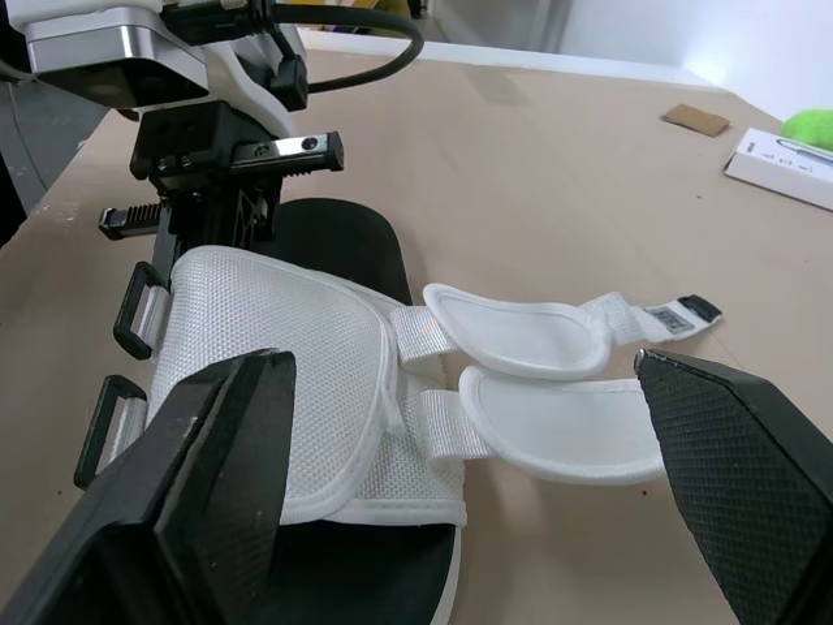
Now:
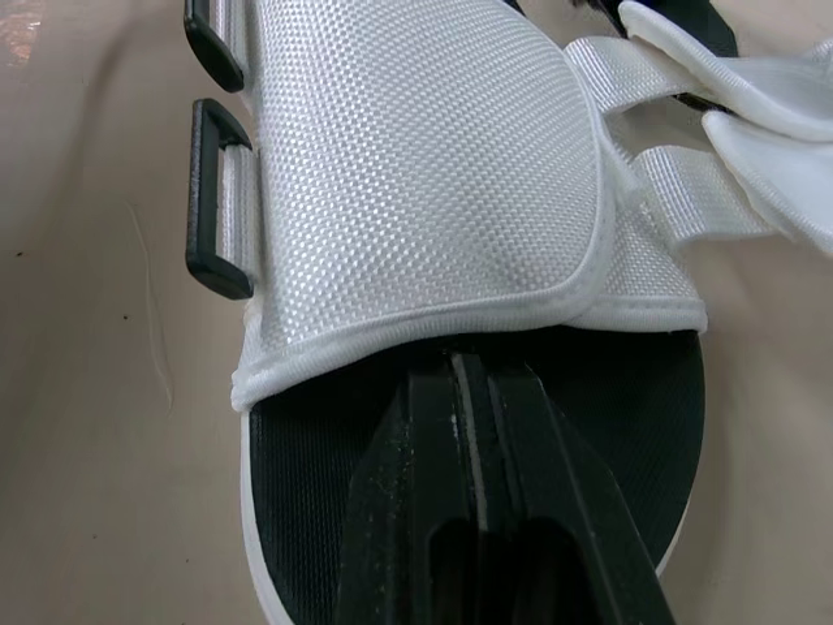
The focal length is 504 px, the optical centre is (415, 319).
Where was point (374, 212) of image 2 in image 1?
hidden
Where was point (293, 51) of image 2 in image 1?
[176, 326]
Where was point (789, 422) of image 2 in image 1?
[545, 608]
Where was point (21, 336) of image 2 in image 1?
out of view
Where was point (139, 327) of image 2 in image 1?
[51, 493]
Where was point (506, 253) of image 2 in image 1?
hidden
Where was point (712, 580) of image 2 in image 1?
out of view
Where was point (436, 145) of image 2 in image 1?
hidden
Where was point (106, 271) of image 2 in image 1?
[40, 444]
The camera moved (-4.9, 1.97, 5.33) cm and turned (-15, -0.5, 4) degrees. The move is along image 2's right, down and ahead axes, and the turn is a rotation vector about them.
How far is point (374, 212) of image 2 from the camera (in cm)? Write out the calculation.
In image 1: hidden, so can't triangulate
Estimated depth ≈ 8.5 cm
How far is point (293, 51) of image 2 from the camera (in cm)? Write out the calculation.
In image 1: (176, 326)
Lens distortion: small
Corrected for the turn = (176, 326) rotated by (15, 0.5, -4) degrees = (171, 209)
Shift in y = 209 - 51 = 158 px
Pixels from centre = 209 - 319 = -110 px
Depth = (focal length * move down - pixels from centre * move ahead) / shift = (504 * 1.97 - (-110) * 5.33) / 158 = (992.88 - (-586.3)) / 158 = 1579.18 / 158 = 10.0 cm
